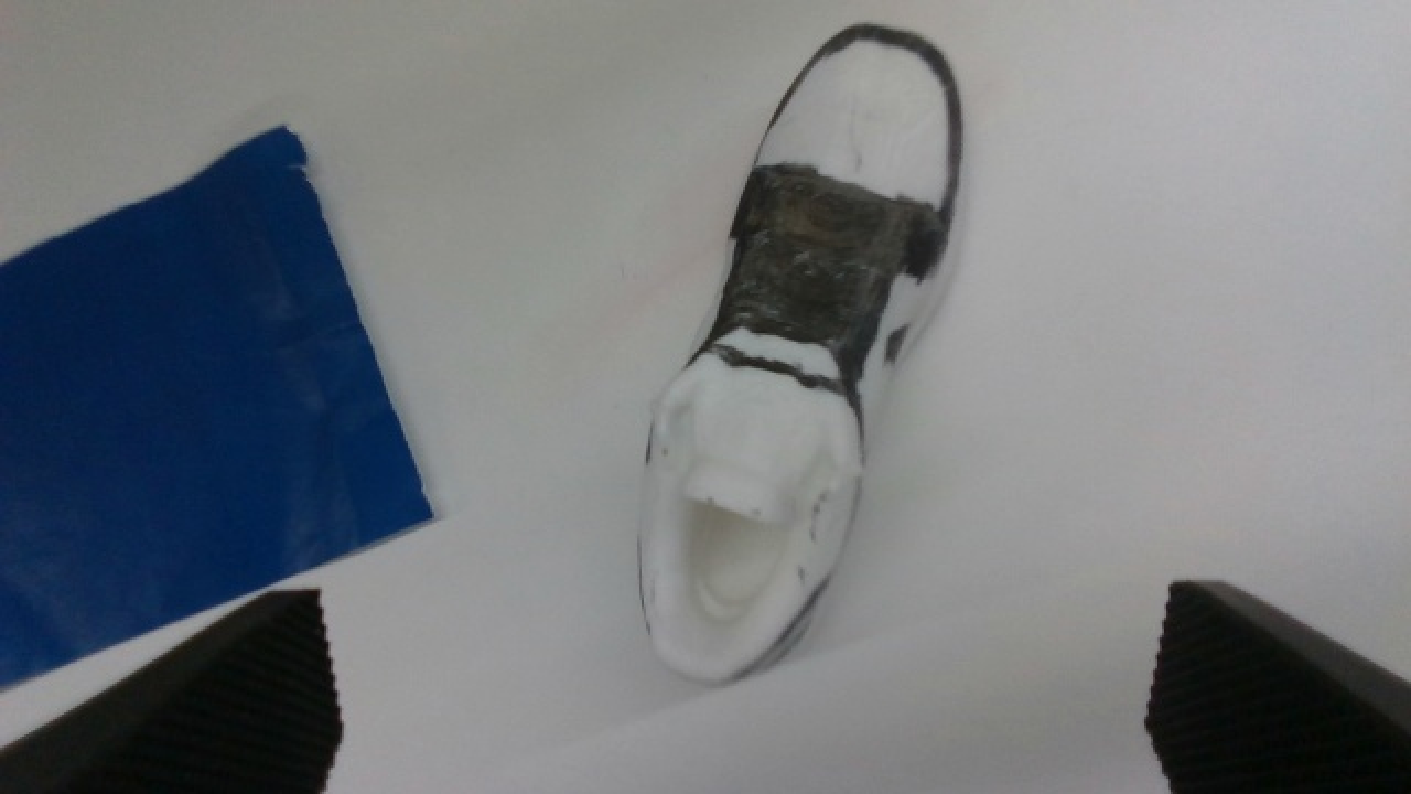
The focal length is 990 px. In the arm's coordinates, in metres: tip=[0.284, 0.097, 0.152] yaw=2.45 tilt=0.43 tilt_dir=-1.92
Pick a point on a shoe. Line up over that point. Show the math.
Shoe: at (799, 362)
Where the gripper would land: (800, 578)
Error right in the image ≈ 0.001 m
Error up in the image ≈ 0.045 m
Image right, in the arm's axes = (cos(yaw), sin(yaw)) = (cos(2.45), sin(2.45)) = (-0.770, 0.638)
Image up, in the arm's axes = (-sin(yaw), cos(yaw)) = (-0.638, -0.770)
Move = error right × image right + error up × image up = 0.001 × (-0.770, 0.638) + 0.045 × (-0.638, -0.770) = (-0.029, -0.034) m
Target = tip + move = (0.284, 0.097) + (-0.029, -0.034) = (0.255, 0.063) m
Length of the move = √((-0.029)² + (-0.034)²) = 0.045 m
Lined up to begin with (within 0.02 m)? 0.045 ≥ 0.02, so no
